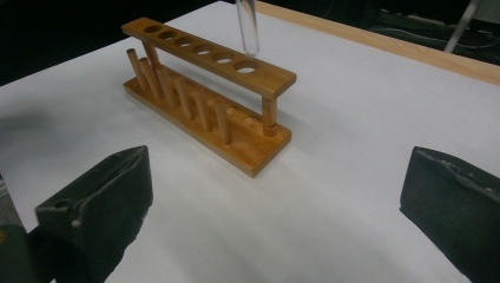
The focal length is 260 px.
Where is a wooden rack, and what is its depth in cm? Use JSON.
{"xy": [242, 133], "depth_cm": 27.9}
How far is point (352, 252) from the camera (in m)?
0.202
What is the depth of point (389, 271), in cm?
19.1
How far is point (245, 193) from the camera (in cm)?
24.5
